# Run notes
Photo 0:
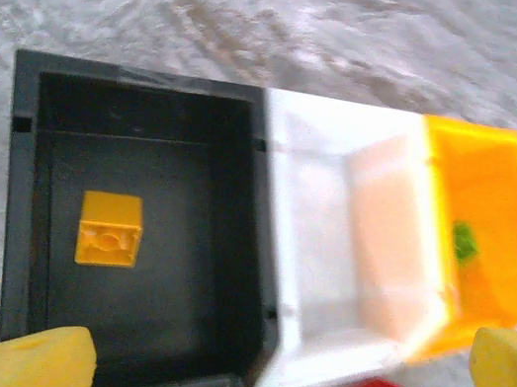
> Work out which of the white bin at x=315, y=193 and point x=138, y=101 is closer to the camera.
point x=138, y=101
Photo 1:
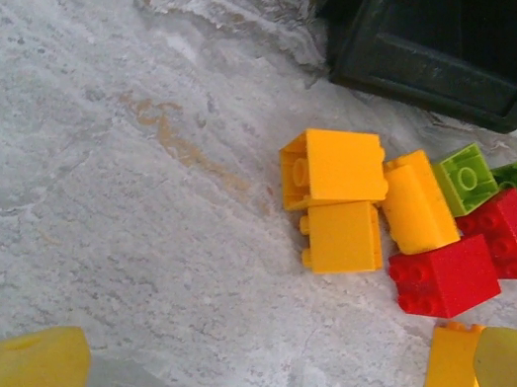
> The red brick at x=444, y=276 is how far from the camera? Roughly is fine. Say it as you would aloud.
eighteen centimetres
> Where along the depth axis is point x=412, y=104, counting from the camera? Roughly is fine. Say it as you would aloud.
twenty centimetres
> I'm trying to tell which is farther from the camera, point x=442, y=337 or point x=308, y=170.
point x=442, y=337
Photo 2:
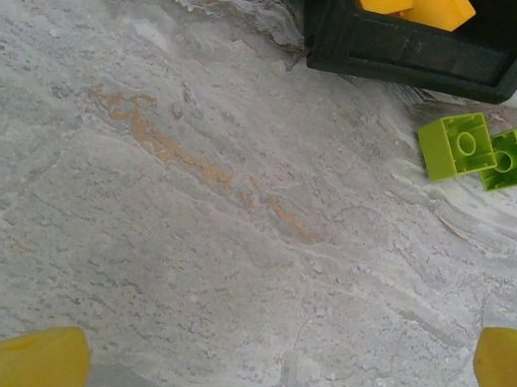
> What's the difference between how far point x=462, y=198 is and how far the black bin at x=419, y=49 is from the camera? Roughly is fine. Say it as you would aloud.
four centimetres
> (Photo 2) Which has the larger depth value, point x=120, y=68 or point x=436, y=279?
point x=436, y=279
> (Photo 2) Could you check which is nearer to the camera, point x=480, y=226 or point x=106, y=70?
point x=106, y=70
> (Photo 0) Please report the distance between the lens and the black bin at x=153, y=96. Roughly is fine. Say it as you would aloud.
twenty centimetres
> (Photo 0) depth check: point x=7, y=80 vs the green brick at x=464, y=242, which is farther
the green brick at x=464, y=242
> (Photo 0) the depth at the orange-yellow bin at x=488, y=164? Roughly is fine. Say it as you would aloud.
thirty-four centimetres
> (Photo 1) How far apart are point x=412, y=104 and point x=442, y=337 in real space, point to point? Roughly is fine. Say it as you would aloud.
thirteen centimetres
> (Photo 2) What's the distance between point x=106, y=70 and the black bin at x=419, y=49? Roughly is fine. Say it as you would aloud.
fourteen centimetres
